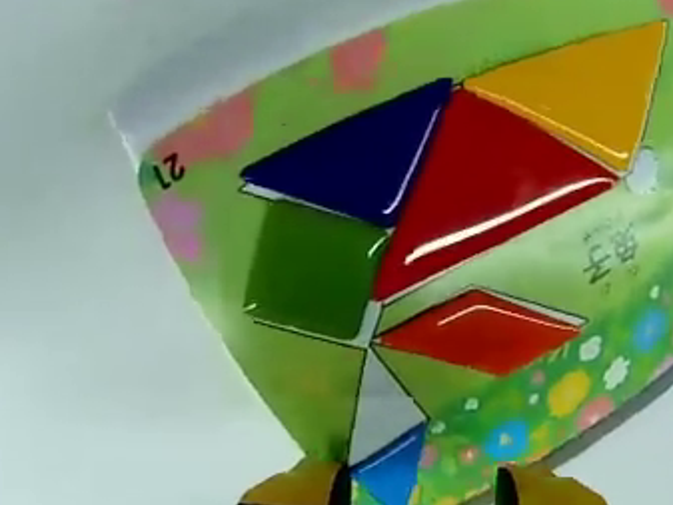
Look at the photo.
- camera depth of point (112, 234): 13.7 centimetres
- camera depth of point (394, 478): 13.1 centimetres
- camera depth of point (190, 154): 10.7 centimetres
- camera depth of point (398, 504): 13.4 centimetres
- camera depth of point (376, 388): 12.4 centimetres
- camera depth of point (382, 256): 11.6 centimetres
